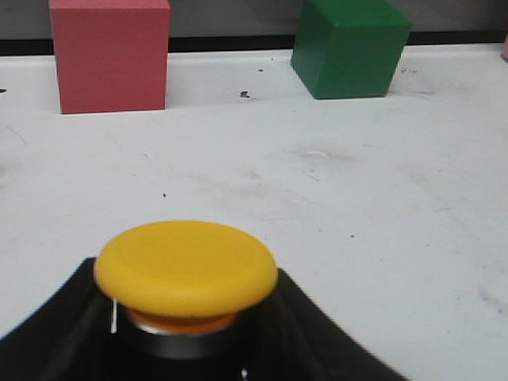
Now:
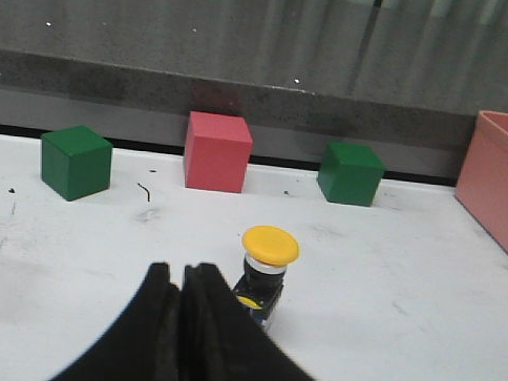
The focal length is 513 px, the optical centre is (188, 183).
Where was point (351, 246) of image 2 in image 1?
[372, 178]
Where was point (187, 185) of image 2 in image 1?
[63, 109]
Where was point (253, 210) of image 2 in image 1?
[189, 138]
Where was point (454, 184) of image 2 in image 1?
[502, 38]
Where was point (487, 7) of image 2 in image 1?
out of view
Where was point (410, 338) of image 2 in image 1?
out of view
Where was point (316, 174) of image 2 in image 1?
[289, 55]
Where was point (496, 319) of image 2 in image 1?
out of view
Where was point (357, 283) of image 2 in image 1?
[403, 260]
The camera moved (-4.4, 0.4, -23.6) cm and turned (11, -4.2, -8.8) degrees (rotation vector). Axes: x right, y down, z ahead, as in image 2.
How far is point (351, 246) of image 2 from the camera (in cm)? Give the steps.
Match in image 1: (372, 178)
Lens distortion: small
With the camera's turn undone = (372, 178) rotated by (-11, 4.2, 8.8) degrees = (411, 312)
Disparity in y = 312 - 246 = 66 px
Pixels from centre = 312 - 183 = 129 px
Depth = (focal length * move down - pixels from centre * move ahead) / disparity = (513 * 0.4 - 129 * (-23.6)) / 66 = (205.2 - (-3044.4)) / 66 = 3249.6 / 66 = 49.2 cm
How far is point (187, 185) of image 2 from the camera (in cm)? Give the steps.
Match in image 1: (63, 109)
Lens distortion: small
With the camera's turn undone = (63, 109) rotated by (-11, 4.2, 8.8) degrees = (108, 193)
Disparity in x = 108 - 187 = -79 px
Pixels from centre = 108 - 188 = -80 px
Depth = (focal length * move right - pixels from centre * move ahead) / disparity = (513 * (-4.4) - (-80) * (-23.6)) / (-79) = (-2257.2 - 1888) / (-79) = -4145.2 / (-79) = 52.5 cm
